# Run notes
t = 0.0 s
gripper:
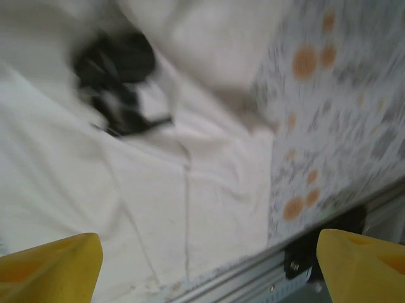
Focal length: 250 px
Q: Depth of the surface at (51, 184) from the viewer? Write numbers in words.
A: Twenty centimetres.
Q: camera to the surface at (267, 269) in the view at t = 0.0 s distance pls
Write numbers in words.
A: Thirty-eight centimetres.
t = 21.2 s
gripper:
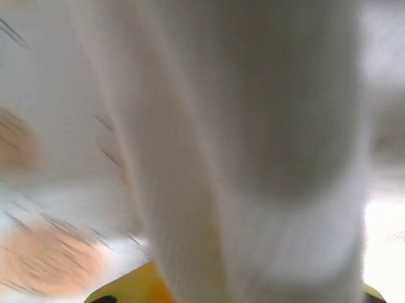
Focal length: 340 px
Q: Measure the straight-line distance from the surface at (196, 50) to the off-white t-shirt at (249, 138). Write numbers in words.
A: Two centimetres.
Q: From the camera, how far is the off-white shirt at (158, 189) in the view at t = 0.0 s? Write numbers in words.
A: Twenty-four centimetres.
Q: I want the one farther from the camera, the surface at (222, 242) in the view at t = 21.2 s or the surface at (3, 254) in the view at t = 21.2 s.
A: The surface at (3, 254) in the view at t = 21.2 s.
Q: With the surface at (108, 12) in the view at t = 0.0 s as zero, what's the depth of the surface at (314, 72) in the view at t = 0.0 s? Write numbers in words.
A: Twelve centimetres.
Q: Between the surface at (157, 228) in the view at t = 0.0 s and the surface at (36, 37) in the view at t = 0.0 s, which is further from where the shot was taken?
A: The surface at (157, 228) in the view at t = 0.0 s.
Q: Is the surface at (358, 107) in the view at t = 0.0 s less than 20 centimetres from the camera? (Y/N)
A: N.
